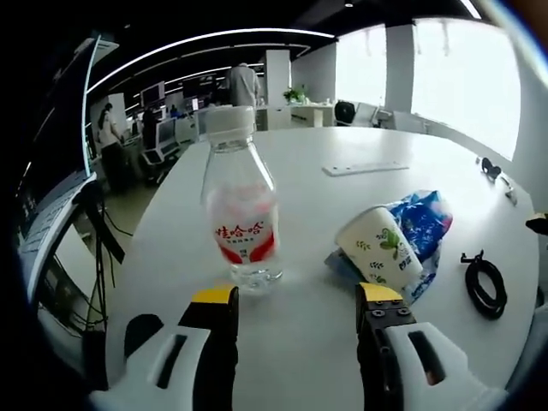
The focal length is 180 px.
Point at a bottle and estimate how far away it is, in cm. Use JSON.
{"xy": [238, 192], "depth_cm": 11.0}
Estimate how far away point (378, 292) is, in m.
0.086
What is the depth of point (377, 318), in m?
0.067
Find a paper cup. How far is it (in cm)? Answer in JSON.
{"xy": [372, 240], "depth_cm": 15.4}
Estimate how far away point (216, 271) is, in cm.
20.4
